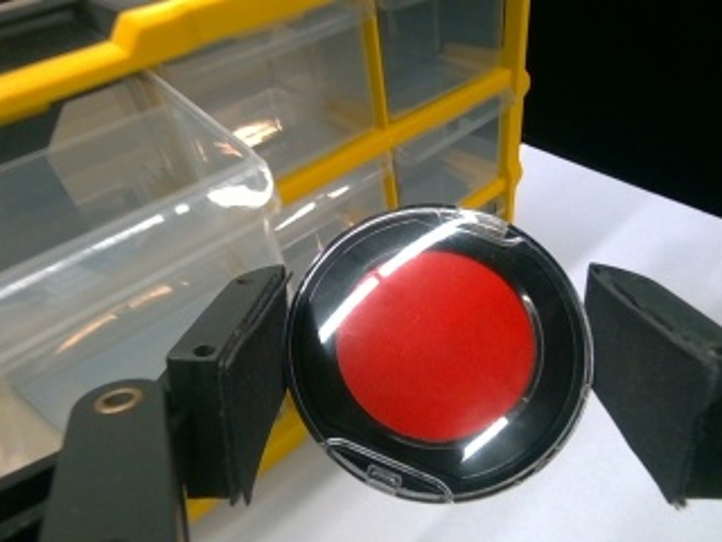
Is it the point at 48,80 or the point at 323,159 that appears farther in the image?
the point at 323,159

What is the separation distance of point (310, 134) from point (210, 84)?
0.069 metres

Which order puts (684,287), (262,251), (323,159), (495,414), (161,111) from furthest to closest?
1. (684,287)
2. (323,159)
3. (161,111)
4. (262,251)
5. (495,414)

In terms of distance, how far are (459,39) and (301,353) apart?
0.303 meters

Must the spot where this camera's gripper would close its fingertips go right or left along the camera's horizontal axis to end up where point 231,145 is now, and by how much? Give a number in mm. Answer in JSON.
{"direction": "left", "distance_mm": 56}

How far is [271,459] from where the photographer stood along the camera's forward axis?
380mm

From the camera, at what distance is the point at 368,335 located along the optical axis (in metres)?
0.083

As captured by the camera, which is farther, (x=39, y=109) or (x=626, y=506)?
(x=626, y=506)

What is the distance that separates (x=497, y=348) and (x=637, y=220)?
534 mm

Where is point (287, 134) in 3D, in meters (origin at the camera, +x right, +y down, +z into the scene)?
(-0.040, -0.075, 0.270)

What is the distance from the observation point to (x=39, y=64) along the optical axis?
0.188 metres

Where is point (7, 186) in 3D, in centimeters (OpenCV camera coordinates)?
(-13.8, -3.3, 19.8)

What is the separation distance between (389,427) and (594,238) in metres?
0.510

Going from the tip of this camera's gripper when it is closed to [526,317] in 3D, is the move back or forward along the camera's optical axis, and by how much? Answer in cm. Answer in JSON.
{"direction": "back", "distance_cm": 3.0}

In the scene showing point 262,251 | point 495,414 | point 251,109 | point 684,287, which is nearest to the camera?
point 495,414

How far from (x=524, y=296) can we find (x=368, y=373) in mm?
30

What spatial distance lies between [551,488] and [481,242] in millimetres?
323

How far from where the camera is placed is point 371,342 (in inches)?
3.27

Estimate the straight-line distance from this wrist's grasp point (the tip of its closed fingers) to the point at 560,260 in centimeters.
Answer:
43.6

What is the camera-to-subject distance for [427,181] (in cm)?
36.1

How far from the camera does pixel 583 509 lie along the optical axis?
0.330m

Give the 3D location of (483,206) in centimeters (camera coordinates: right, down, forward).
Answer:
(10.7, -5.6, 42.1)

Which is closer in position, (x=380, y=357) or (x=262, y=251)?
(x=380, y=357)

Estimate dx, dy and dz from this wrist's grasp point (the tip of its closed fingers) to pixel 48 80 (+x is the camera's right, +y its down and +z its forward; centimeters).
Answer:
(-12.9, -7.7, 7.0)

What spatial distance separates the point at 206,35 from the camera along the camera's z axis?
0.210m

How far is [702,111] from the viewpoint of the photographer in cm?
85.4

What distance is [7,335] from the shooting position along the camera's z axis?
0.386 ft
